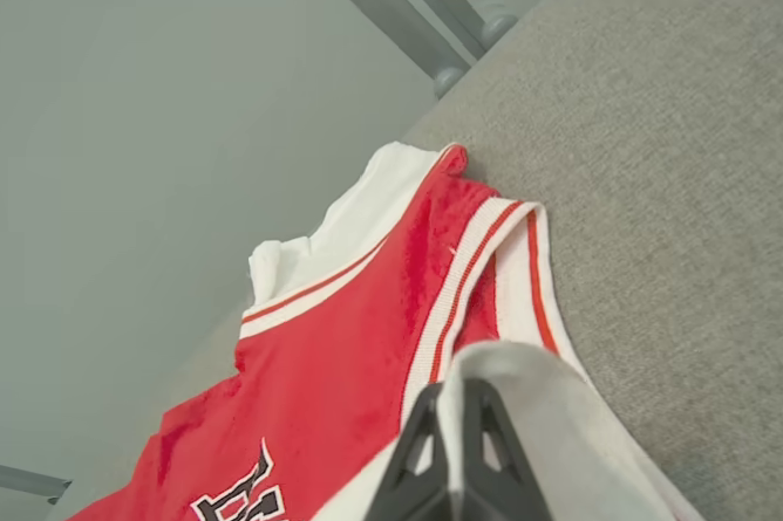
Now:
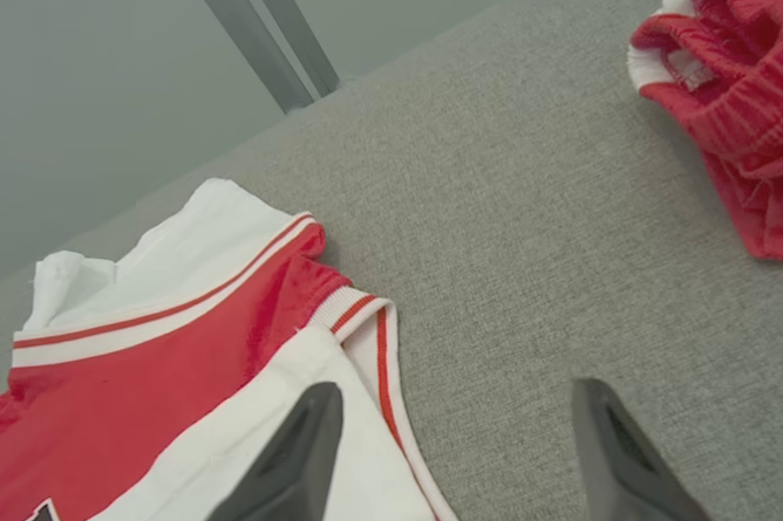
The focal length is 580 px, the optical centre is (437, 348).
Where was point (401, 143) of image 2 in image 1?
[644, 73]
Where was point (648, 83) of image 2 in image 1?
out of view
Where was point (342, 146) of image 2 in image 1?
[554, 101]
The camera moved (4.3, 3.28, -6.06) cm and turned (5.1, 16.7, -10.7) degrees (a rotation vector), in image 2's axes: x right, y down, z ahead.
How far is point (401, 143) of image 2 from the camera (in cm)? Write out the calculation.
Match in image 1: (644, 73)
Lens distortion: small
With the camera's turn undone = (644, 73) rotated by (-5.1, -16.7, 10.7) degrees = (501, 173)
Disparity in x = 501 - 401 = 100 px
Pixels from centre = 501 - 437 = 64 px
Depth = (focal length * move right - pixels from centre * move ahead) / disparity = (580 * 4.3 - 64 * (-6.06)) / 100 = (2494 - (-387.84)) / 100 = 2881.84 / 100 = 28.8 cm
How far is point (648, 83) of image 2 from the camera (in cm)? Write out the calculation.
Match in image 1: out of view, so can't triangulate
Depth by eye ≈ 20.7 cm
